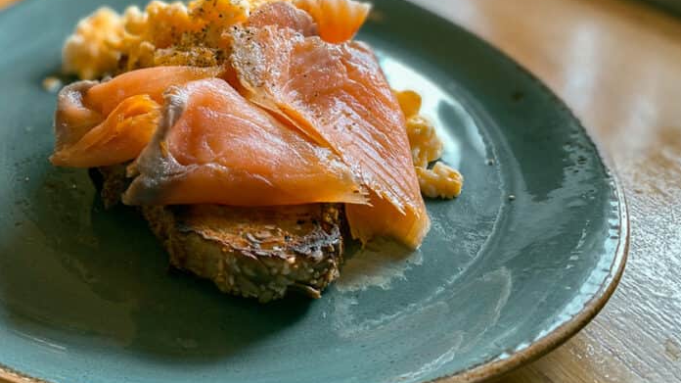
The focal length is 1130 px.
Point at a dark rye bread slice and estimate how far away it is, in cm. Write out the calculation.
Location: (243, 241)
Edges: (105, 206), (340, 265)
Span in the image = √((340 - 105)² + (265 - 206)²) = 242 px
Actual span ≈ 7.6 cm
Depth = focal length × actual span / span in the image = 1130 × 7.6 / 242 = 35.5 cm
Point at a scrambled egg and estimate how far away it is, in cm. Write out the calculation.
Location: (210, 49)
Edges: (93, 13), (460, 175)
Span in the image = √((460 - 93)² + (175 - 13)²) = 401 px
Actual span ≈ 15.0 cm
Depth = focal length × actual span / span in the image = 1130 × 15.0 / 401 = 42.3 cm
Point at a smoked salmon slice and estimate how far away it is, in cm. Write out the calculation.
Location: (232, 155)
Edges: (150, 141), (354, 177)
Span in the image = √((354 - 150)² + (177 - 141)²) = 207 px
Actual span ≈ 6.7 cm
Depth = focal length × actual span / span in the image = 1130 × 6.7 / 207 = 36.6 cm
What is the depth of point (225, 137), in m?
0.373
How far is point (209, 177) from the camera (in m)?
0.364
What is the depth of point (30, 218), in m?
0.388
